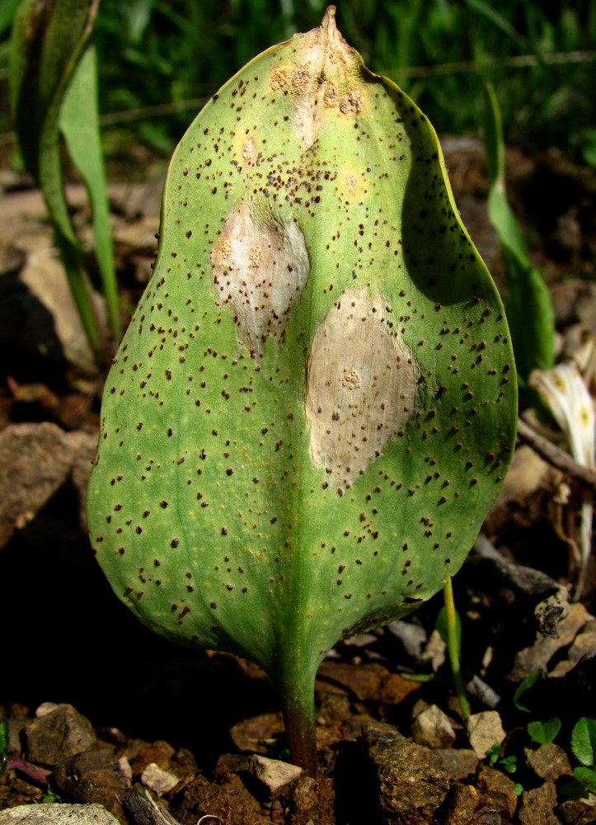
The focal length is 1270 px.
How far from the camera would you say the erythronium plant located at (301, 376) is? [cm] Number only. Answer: 19.2
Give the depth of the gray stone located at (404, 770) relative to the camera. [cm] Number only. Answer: 19.9
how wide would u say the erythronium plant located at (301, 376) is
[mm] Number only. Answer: 61
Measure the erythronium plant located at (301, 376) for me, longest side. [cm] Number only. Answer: 11.4
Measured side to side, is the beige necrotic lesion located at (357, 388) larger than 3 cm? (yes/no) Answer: no
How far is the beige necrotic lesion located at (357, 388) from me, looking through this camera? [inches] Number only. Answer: 7.6
